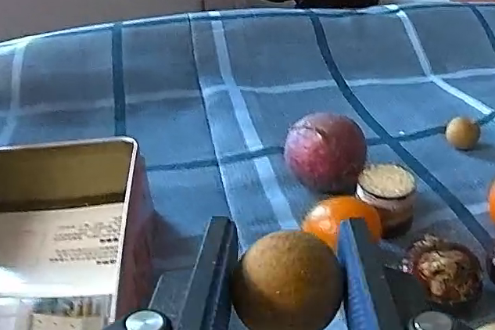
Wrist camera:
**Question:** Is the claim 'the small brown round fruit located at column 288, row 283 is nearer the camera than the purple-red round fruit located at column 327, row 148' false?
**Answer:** no

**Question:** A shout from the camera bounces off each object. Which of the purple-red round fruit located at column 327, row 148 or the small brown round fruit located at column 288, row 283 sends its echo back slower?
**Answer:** the purple-red round fruit

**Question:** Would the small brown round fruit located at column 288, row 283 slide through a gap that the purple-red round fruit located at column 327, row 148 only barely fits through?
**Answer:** yes

